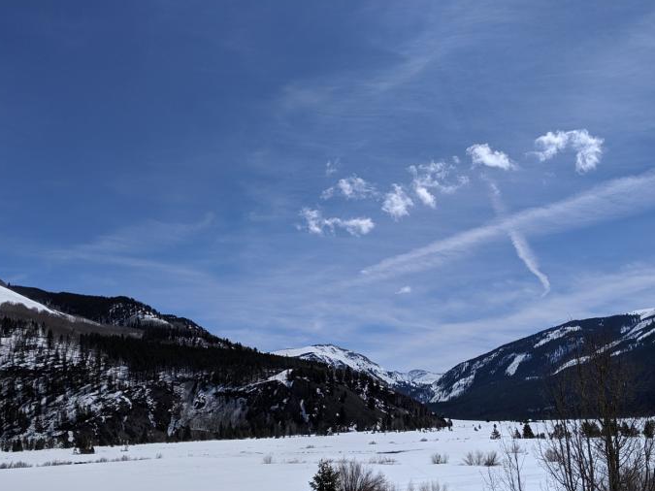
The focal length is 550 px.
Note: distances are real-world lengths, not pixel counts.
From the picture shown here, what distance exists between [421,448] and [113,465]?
93.4 feet

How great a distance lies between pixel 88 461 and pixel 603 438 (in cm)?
5397

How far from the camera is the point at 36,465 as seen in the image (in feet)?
174

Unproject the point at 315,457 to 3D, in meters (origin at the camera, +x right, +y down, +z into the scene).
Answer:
(-0.89, 19.97, 53.39)

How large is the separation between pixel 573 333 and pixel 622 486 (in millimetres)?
3636

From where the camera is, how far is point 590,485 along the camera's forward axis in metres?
12.2

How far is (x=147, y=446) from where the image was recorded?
251ft

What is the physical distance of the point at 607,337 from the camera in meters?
12.5

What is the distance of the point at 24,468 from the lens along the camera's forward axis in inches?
1989

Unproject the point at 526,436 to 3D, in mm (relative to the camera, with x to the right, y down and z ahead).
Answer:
(21380, 20318, 58458)

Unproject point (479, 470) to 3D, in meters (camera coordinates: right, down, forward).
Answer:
(10.16, 14.79, 36.48)

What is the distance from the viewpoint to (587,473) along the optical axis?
15131 millimetres

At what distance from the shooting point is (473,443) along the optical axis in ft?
185

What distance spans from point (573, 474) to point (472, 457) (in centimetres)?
3285

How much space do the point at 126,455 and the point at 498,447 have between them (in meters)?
38.2

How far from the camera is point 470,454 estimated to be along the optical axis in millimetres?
45300

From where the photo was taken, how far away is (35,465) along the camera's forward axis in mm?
53110

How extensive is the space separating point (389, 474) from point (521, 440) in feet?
94.0
